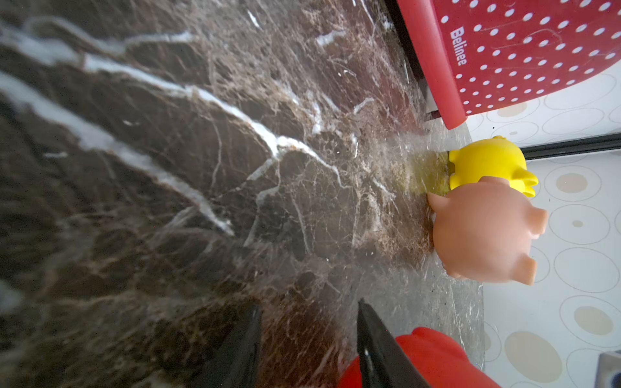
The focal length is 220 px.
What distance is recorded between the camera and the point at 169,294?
7.6 cm

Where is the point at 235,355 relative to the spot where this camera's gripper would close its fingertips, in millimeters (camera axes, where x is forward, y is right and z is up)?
(-28, -22, 4)

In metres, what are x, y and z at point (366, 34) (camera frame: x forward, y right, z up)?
(0.195, 0.053, 0.135)

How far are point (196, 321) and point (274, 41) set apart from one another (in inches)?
5.09

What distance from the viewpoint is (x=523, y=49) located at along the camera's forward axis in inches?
8.96

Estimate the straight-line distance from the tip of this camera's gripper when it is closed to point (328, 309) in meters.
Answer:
0.047

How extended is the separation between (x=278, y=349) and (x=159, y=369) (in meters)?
0.053

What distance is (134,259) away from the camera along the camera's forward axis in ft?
0.228

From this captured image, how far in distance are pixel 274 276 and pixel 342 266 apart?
2.28 inches

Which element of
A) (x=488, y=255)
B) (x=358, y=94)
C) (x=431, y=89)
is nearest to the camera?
(x=358, y=94)

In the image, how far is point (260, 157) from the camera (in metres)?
0.107

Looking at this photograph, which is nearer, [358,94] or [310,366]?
[310,366]

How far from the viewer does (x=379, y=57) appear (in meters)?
0.213

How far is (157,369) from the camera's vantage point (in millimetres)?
72

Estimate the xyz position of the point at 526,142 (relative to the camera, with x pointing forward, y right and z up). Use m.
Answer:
(0.681, 0.688, 0.151)

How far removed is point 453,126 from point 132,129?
1.294 feet

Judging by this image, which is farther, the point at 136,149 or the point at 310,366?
the point at 310,366

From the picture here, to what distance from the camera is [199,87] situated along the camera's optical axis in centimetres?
8.8

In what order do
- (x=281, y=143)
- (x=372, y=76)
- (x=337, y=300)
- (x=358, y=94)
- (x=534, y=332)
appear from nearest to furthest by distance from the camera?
(x=281, y=143) → (x=337, y=300) → (x=358, y=94) → (x=372, y=76) → (x=534, y=332)

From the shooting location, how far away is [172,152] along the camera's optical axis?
0.260 ft

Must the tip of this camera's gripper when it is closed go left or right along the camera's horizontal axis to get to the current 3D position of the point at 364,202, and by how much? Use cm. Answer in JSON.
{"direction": "right", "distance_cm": 4.6}

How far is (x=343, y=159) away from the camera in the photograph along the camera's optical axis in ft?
0.521

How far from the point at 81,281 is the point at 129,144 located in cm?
4.0

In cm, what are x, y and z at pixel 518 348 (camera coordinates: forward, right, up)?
(59.1, 57.8, -39.6)

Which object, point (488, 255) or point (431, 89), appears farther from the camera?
point (431, 89)

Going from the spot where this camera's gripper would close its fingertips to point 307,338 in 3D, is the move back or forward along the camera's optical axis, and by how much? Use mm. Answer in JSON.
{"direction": "forward", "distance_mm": 27}

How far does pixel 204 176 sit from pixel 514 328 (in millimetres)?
889
